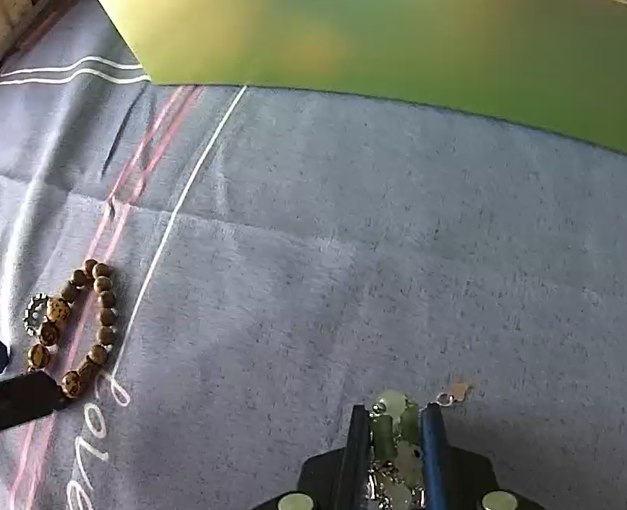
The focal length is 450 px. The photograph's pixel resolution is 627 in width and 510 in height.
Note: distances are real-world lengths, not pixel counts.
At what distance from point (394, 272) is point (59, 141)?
0.23 m

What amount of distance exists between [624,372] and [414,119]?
0.13 meters

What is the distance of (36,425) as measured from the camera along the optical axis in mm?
168

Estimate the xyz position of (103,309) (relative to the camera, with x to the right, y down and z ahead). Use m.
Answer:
(-0.093, 0.021, 0.178)

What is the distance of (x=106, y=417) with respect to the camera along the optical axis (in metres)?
0.16

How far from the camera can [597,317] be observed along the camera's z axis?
0.415 feet

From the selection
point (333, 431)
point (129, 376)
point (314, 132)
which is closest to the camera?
point (333, 431)

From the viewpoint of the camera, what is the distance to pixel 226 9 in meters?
0.17

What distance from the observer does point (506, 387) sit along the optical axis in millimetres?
126

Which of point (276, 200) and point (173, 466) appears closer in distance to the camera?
point (173, 466)

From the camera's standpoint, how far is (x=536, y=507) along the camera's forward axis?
0.204ft

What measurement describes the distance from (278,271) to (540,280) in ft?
0.31

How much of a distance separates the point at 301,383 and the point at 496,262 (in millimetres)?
79

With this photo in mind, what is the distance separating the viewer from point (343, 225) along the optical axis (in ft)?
0.55

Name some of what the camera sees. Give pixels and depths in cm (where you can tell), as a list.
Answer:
- green box (442, 45): 14.9 cm
- pale-green charm chain (395, 436)

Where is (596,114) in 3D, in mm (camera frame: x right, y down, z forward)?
(105, -58, 141)

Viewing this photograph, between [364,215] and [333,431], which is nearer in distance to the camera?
[333,431]

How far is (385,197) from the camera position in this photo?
16.9cm
